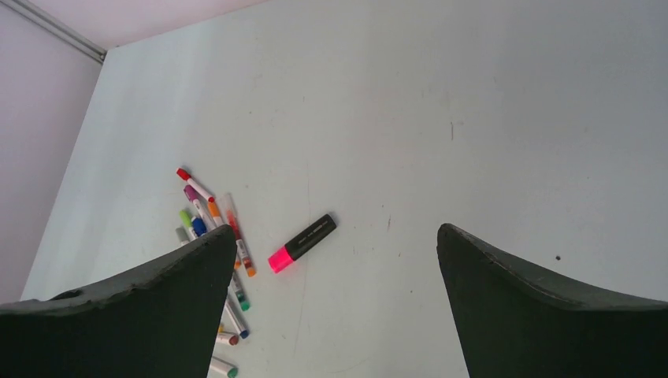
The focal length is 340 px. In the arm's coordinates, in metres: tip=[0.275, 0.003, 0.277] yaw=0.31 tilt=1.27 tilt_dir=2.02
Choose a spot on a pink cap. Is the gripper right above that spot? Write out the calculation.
Pink cap: pixel (281, 260)
Going straight down, the gripper lands at: (438, 281)
Offset right in the picture ≈ -0.198 m
Offset up in the picture ≈ 0.035 m
Picture right, in the arm's axes = (cos(yaw), sin(yaw)) = (cos(0.31), sin(0.31)) = (0.952, 0.305)
Picture up, in the arm's axes = (-sin(yaw), cos(yaw)) = (-0.305, 0.952)
Move = offset right · picture right + offset up · picture up = -0.198 · (0.952, 0.305) + 0.035 · (-0.305, 0.952) = (-0.199, -0.027) m
Goal = tip + move = (0.275, 0.003) + (-0.199, -0.027) = (0.076, -0.024) m
Distance to move = √((-0.199)² + (-0.027)²) = 0.201 m
Lined up (within 0.02 m)? 0.201 ≥ 0.02, so no
